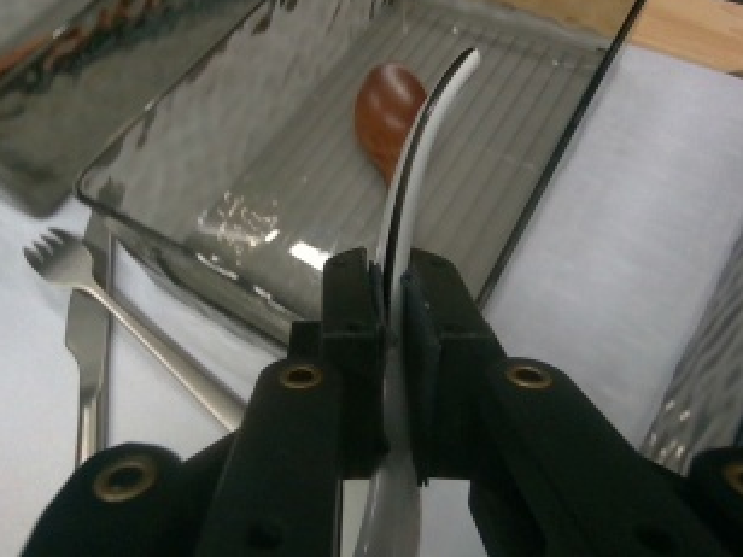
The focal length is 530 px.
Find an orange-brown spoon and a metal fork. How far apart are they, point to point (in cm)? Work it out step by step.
Orange-brown spoon: at (392, 95), depth: about 27.4 cm
Metal fork: at (56, 254), depth: about 25.3 cm
Gap across the image: about 18.5 cm
Depth gap = 27.4 - 25.3 = 2.1 cm
Total distance = sqrt(gap across the image^2 + depth gap^2) = sqrt(18.5^2 + 2.1^2) = 18.6 cm
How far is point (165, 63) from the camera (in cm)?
31.1
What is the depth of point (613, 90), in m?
0.29
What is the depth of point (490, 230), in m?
0.26
